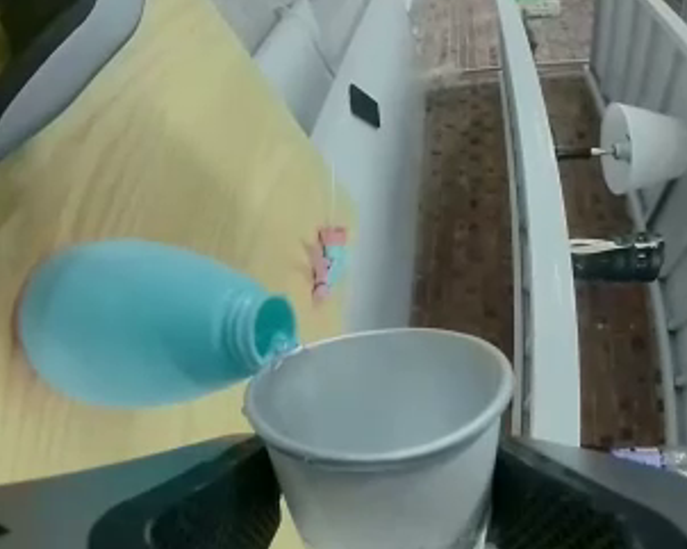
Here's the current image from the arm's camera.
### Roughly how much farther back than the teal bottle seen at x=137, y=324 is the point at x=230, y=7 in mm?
Around 1043 mm.

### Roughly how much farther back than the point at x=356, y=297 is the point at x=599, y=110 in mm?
Around 396 mm.

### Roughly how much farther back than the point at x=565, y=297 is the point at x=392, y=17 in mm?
Around 744 mm.

